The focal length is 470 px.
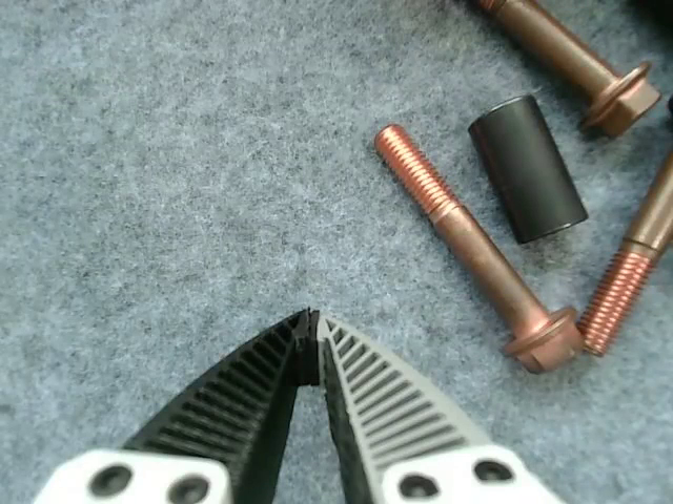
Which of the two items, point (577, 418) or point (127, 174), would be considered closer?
point (577, 418)

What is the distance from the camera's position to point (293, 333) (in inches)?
4.64

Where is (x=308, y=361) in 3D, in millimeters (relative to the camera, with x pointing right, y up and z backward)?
(-7, -27, -116)

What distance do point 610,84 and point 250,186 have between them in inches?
3.87

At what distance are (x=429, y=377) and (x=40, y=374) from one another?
12.0cm

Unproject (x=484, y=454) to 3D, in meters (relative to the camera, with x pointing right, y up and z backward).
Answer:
(0.023, -0.031, -0.073)

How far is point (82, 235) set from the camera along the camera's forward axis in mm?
149

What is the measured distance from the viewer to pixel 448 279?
132mm

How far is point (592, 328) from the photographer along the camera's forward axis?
0.390ft

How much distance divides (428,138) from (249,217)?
0.057 metres

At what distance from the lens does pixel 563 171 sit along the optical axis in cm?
11.8

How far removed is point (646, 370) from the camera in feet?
0.402

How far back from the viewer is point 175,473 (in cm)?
6.6

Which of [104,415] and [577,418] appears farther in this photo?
[104,415]

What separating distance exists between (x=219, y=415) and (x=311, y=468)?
0.194 ft

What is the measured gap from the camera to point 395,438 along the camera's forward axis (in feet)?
0.262

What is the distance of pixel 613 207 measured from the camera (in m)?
0.126

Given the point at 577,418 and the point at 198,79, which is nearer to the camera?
the point at 577,418

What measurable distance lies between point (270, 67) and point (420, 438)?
0.369 feet

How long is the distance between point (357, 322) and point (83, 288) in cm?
8.6

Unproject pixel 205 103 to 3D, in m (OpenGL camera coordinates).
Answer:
(-0.040, 0.045, -0.145)
